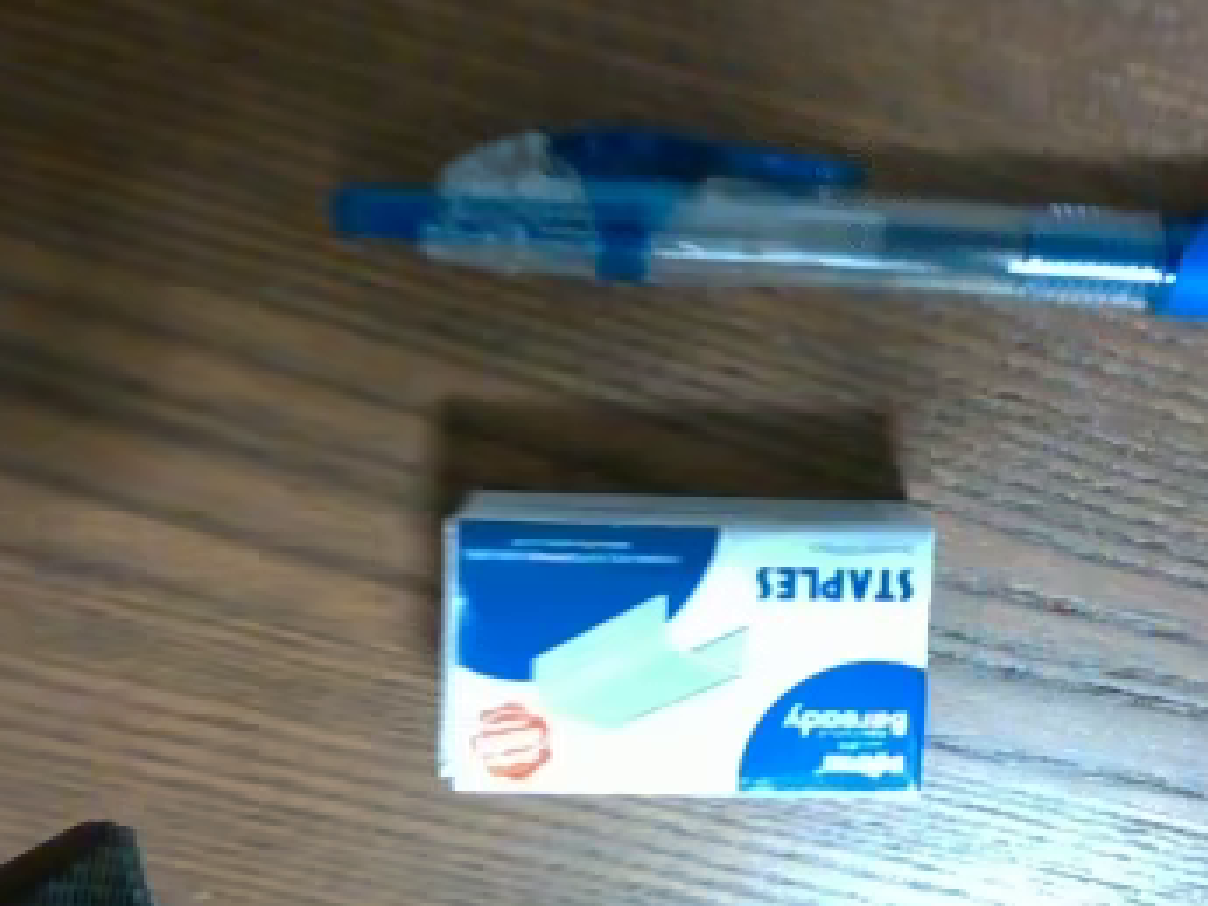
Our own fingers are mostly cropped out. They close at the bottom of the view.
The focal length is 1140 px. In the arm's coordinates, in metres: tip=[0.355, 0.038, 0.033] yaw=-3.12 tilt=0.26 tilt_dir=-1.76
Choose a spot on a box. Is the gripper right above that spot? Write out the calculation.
Box: pixel (681, 631)
Where the gripper would land: (681, 738)
Error right in the picture ≈ 0.000 m
Error up in the picture ≈ 0.013 m
Picture right, in the arm's axes = (cos(yaw), sin(yaw)) = (cos(-3.12), sin(-3.12)) = (-1.000, -0.022)
Picture up, in the arm's axes = (-sin(yaw), cos(yaw)) = (0.022, -1.000)
Move = error right · picture right + error up · picture up = 0.000 · (-1.000, -0.022) + 0.013 · (0.022, -1.000) = (0.000, -0.013) m
Target = tip + move = (0.355, 0.038) + (0.000, -0.013) = (0.355, 0.025) m
Distance to move = √(0.000² + (-0.013)²) = 0.013 m
Lined up (within 0.02 m)? 0.013 < 0.02, so yes
